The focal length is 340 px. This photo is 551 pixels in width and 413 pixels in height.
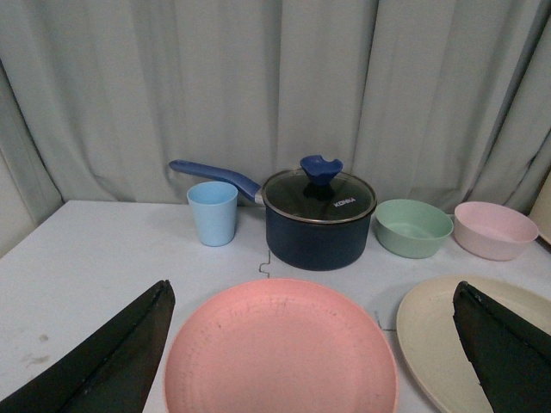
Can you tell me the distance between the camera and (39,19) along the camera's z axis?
1.532 feet

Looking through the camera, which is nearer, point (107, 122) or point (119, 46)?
point (119, 46)

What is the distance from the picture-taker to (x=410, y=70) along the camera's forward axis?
0.483 m

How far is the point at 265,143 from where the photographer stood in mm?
561

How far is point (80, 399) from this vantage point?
0.062 metres

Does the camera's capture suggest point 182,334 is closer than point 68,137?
Yes

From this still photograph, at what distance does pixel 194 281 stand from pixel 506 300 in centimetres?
41.6

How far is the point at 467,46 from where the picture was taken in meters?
0.475

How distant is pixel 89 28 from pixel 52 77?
9.7 cm

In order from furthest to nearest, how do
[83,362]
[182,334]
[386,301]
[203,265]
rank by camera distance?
[203,265] > [386,301] > [182,334] > [83,362]

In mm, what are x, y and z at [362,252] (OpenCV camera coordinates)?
(135, 64, 536)

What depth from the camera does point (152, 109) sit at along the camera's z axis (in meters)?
0.532

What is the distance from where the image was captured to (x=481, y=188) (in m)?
0.599

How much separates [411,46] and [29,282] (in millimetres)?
623

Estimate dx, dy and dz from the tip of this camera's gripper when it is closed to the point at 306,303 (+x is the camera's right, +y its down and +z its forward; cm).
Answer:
(3.1, 9.4, 32.9)

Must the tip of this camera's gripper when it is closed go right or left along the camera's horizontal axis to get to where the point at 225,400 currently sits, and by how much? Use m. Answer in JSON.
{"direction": "left", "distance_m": 0.057}

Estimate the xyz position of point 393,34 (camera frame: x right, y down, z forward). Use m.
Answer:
(0.157, -0.235, 0.453)

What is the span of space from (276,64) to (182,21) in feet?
0.455

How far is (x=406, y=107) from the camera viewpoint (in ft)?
1.690

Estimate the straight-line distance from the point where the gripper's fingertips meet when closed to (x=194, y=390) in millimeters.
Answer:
295

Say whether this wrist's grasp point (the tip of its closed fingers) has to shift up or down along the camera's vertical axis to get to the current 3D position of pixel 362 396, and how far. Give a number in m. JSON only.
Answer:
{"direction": "down", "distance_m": 0.158}

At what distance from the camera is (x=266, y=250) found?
21.56 inches

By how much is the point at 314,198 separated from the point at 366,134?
0.141 m

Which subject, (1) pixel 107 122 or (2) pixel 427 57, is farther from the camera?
(1) pixel 107 122

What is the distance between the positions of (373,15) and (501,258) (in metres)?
0.405

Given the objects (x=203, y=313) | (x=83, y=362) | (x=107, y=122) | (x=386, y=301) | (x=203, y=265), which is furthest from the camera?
(x=107, y=122)

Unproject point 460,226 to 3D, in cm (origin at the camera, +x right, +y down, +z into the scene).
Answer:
(29.8, 2.5, 55.1)
